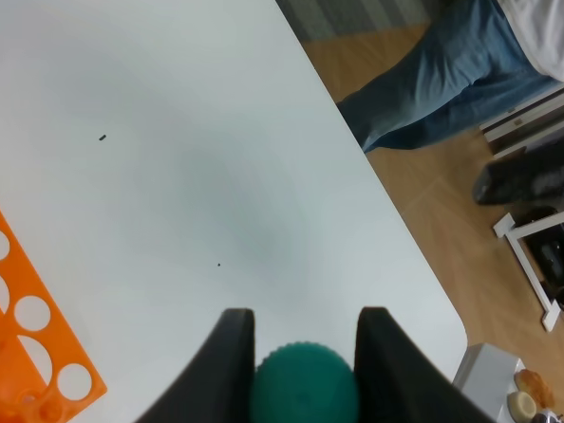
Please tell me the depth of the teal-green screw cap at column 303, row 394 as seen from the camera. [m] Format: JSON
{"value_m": 0.092}

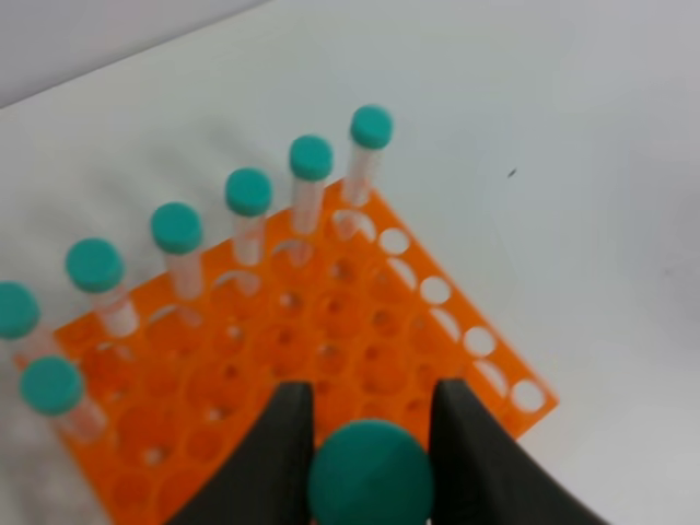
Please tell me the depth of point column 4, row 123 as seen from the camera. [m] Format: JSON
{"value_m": 0.422}

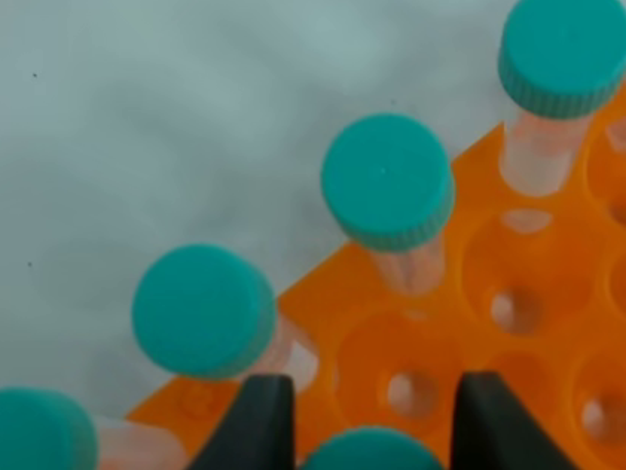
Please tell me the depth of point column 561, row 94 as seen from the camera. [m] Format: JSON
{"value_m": 0.140}

